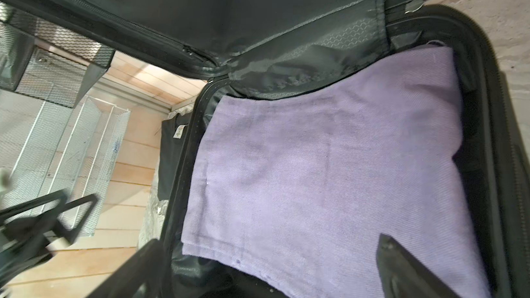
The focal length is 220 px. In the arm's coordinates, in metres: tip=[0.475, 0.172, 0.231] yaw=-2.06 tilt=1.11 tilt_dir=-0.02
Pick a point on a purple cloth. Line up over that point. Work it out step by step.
Purple cloth: pixel (326, 168)
Spot straight below the gripper: (376, 243)
Gap right in the image ~ -0.038 m
Gap up in the image ~ 0.071 m
Image right, in the arm's axes = (cos(yaw), sin(yaw)) = (cos(-2.06), sin(-2.06)) = (-0.470, -0.883)
Image up, in the arm's axes = (-sin(yaw), cos(yaw)) = (0.883, -0.470)
Move = gap right * image right + gap up * image up = -0.038 * (-0.470, -0.883) + 0.071 * (0.883, -0.470) = (0.081, 0.000) m
New position = tip + move = (0.475, 0.172) + (0.081, 0.000) = (0.556, 0.172) m
Distance to move = sqrt(0.081**2 + 0.000**2) = 0.081 m
Lined up to begin with (within 0.02 m)? 0.081 >= 0.02, so no
